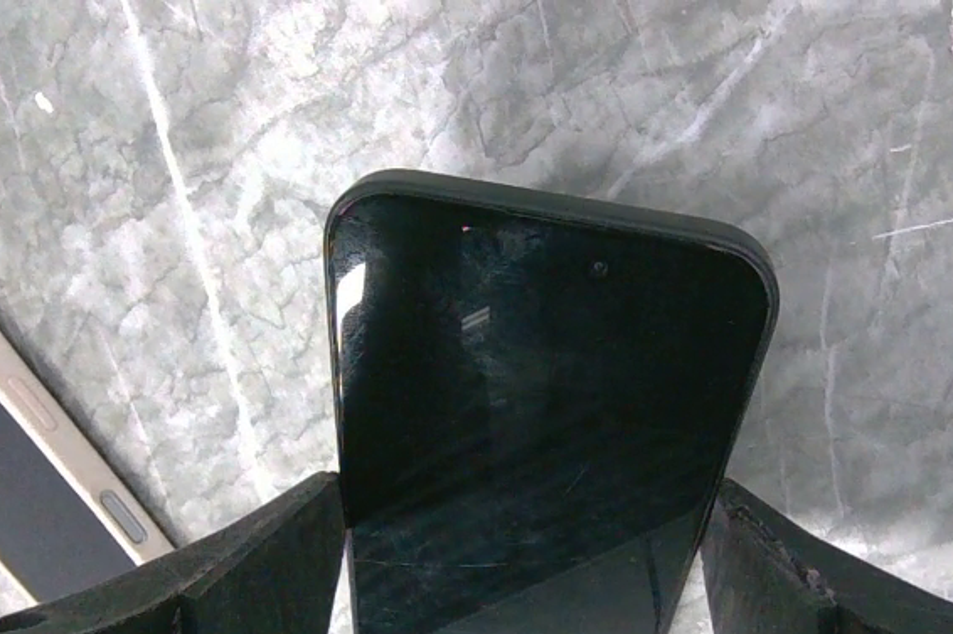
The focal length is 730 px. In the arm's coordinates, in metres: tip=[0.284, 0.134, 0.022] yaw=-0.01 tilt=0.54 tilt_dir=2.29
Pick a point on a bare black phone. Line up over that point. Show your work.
Bare black phone: at (551, 320)
Spot straight below the gripper: (529, 491)
Offset right in the image: about 0.012 m
Offset up in the image: about 0.044 m
Image right, in the arm's axes = (cos(yaw), sin(yaw)) = (cos(-0.01), sin(-0.01)) = (1.000, -0.010)
Image up, in the arm's axes = (-sin(yaw), cos(yaw)) = (0.010, 1.000)
Move = offset right * image right + offset up * image up = 0.012 * (1.000, -0.010) + 0.044 * (0.010, 1.000) = (0.012, 0.044) m
Target = tip + move = (0.284, 0.134) + (0.012, 0.044) = (0.296, 0.178) m
Length of the move = sqrt(0.012^2 + 0.044^2) = 0.046 m
Lined up already (within 0.02 m)? 0.046 >= 0.02, so no
